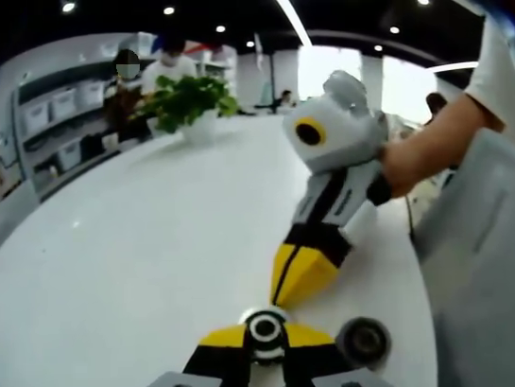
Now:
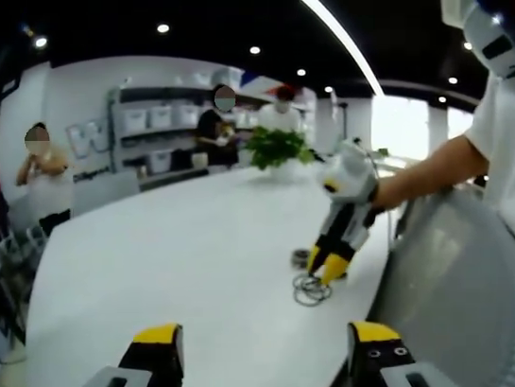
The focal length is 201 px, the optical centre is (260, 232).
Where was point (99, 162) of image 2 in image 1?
[12, 177]
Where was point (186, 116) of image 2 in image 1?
[91, 96]
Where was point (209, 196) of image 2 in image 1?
[101, 189]
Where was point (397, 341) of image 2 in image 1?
on the gripper
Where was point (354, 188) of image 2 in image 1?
moved
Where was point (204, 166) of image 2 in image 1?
[116, 146]
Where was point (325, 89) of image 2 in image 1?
[247, 44]
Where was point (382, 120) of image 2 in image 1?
[309, 70]
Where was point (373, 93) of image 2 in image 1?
[301, 44]
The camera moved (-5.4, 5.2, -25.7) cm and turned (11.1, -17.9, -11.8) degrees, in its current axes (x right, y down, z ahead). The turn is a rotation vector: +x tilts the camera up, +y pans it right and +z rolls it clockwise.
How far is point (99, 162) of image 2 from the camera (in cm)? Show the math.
In image 1: (12, 177)
Lens distortion: too large to triangulate
Estimated depth: about 175.0 cm
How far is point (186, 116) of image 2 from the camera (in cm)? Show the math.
In image 1: (91, 96)
Lens distortion: too large to triangulate
Estimated depth: about 195.7 cm
